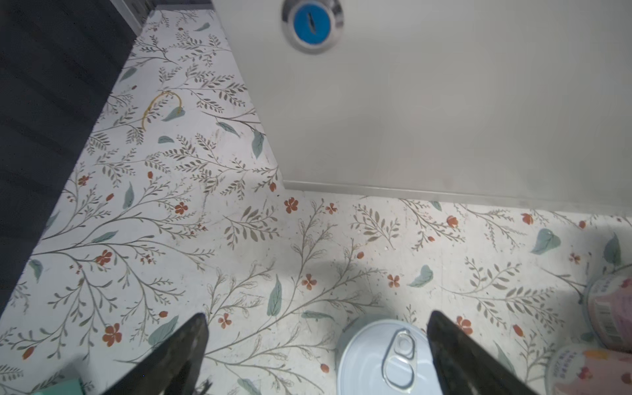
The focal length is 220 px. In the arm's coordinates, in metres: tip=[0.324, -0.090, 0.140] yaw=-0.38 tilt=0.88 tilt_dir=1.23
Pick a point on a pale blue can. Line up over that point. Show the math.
Pale blue can: at (379, 359)
Going straight down, the gripper lands at: (321, 312)
Offset right in the picture ≈ 0.040 m
Offset up in the picture ≈ -0.024 m
Picture right, in the arm's axes = (cos(yaw), sin(yaw)) = (cos(-0.38), sin(-0.38)) = (0.929, -0.371)
Picture up, in the arm's axes = (-sin(yaw), cos(yaw)) = (0.371, 0.929)
Move = offset right × picture right + offset up × picture up = 0.040 × (0.929, -0.371) + (-0.024) × (0.371, 0.929) = (0.028, -0.037) m
New position = tip + move = (0.324, -0.090) + (0.028, -0.037) = (0.352, -0.127) m
Length of the move = √(0.028² + (-0.037)²) = 0.046 m
Lined up before the move (within 0.02 m)? 0.046 ≥ 0.02, so no
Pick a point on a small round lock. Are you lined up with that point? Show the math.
Small round lock: at (312, 20)
Going straight down, the gripper lands at: (321, 312)
Offset right in the picture ≈ 0.002 m
Offset up in the picture ≈ 0.110 m
Picture right, in the arm's axes = (cos(yaw), sin(yaw)) = (cos(-0.38), sin(-0.38)) = (0.929, -0.371)
Picture up, in the arm's axes = (-sin(yaw), cos(yaw)) = (0.371, 0.929)
Move = offset right × picture right + offset up × picture up = 0.002 × (0.929, -0.371) + 0.110 × (0.371, 0.929) = (0.043, 0.101) m
New position = tip + move = (0.324, -0.090) + (0.043, 0.101) = (0.367, 0.011) m
Length of the move = √(0.043² + 0.101²) = 0.110 m
Lined up (within 0.02 m)? 0.110 ≥ 0.02, so no
